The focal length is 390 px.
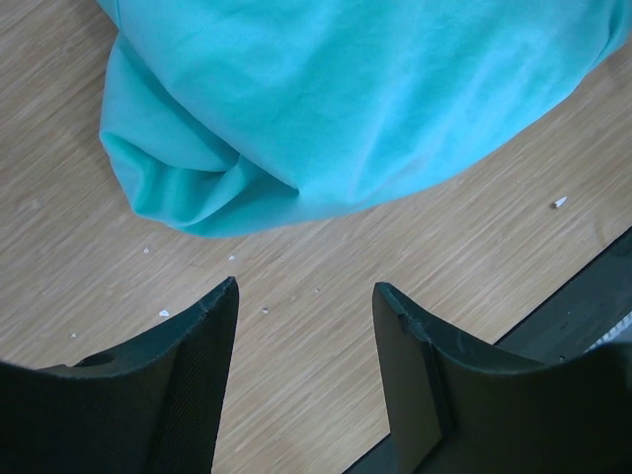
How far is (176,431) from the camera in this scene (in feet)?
0.257

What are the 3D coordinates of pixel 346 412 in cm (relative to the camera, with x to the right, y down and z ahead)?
(2.9, 17.1, 38.1)

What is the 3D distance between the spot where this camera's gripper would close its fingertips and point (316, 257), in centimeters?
16.5

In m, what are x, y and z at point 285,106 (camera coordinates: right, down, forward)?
(-0.017, -0.072, 0.209)

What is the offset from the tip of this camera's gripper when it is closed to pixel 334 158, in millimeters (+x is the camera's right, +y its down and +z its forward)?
(13, -62, 64)

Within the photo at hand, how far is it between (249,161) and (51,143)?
0.124m

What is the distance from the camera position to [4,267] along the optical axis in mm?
248

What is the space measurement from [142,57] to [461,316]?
34.5cm

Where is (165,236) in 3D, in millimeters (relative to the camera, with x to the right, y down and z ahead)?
(-107, -2, 273)

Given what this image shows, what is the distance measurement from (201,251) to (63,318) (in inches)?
4.16

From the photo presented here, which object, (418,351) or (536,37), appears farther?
(536,37)

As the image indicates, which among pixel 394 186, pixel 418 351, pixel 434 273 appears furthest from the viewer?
pixel 434 273

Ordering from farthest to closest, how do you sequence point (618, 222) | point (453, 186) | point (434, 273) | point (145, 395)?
point (618, 222) > point (434, 273) > point (453, 186) > point (145, 395)

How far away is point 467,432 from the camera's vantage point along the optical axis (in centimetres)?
6.4

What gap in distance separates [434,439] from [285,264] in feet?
0.774

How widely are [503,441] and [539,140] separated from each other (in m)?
0.355

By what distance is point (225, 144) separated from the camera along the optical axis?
0.227 metres

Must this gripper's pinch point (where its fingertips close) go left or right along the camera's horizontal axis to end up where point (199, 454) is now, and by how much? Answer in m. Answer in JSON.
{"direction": "left", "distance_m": 0.026}

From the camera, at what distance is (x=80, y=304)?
27.0 centimetres

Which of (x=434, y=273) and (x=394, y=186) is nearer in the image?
(x=394, y=186)

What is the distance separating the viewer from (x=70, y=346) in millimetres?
277

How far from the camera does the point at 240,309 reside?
0.309 meters

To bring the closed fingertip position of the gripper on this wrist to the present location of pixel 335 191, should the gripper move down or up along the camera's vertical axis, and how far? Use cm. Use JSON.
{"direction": "up", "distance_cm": 4.5}

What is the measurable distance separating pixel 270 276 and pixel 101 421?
0.254 metres

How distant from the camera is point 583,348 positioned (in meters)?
0.458

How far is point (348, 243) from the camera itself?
1.047 feet

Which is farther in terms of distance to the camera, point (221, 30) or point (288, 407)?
point (288, 407)
